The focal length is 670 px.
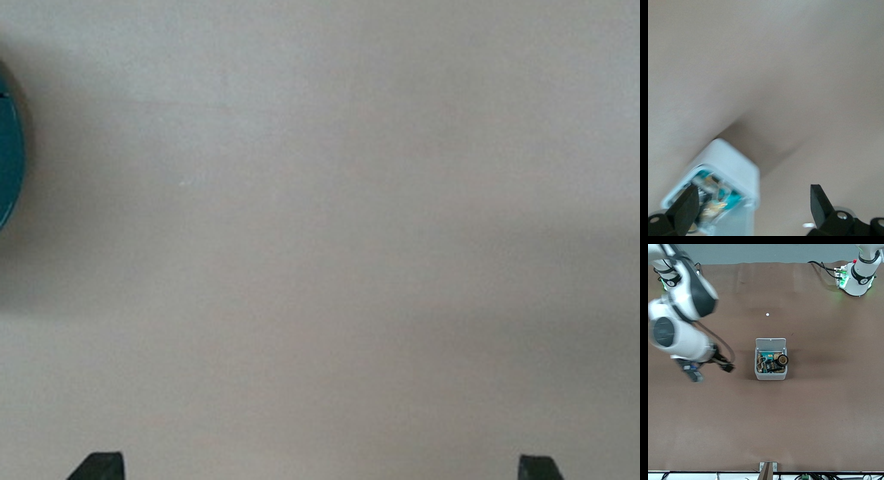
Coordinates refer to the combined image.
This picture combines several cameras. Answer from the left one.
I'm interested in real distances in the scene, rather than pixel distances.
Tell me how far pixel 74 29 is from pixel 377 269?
1.089 feet

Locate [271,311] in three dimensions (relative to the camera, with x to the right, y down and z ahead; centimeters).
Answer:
(-4.3, 6.4, 60.7)

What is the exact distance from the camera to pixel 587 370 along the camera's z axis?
1.950 feet

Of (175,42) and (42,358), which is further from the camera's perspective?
(42,358)

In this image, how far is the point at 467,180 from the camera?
1.895 ft

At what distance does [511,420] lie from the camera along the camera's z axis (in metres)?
0.606

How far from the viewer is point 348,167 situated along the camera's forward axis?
58.3cm

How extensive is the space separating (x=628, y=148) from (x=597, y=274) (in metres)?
0.114

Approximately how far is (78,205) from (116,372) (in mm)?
156

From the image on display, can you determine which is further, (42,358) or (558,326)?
(42,358)

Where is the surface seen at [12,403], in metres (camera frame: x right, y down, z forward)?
(-0.286, 0.153, 0.637)

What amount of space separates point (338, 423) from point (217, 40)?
0.359m

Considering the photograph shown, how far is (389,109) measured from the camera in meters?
0.574

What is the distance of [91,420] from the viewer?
0.634m

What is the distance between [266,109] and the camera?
581mm

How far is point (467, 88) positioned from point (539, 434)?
0.323 metres

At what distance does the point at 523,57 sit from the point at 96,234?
1.327 ft

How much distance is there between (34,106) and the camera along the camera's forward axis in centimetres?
59.5

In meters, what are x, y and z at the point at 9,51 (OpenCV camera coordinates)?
(-0.266, -0.163, 0.590)

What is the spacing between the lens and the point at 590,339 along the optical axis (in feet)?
1.936
